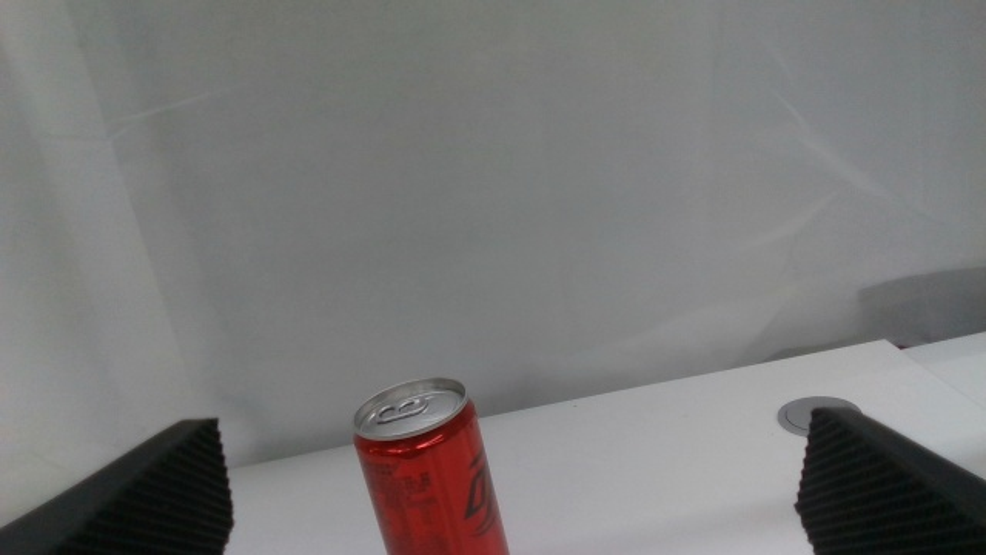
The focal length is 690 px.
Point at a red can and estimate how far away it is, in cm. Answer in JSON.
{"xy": [429, 477], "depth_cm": 29.5}
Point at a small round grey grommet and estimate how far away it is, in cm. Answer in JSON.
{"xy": [797, 413], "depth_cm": 52.2}
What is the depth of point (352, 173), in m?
0.57
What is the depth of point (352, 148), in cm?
56.5
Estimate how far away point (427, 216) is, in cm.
58.4
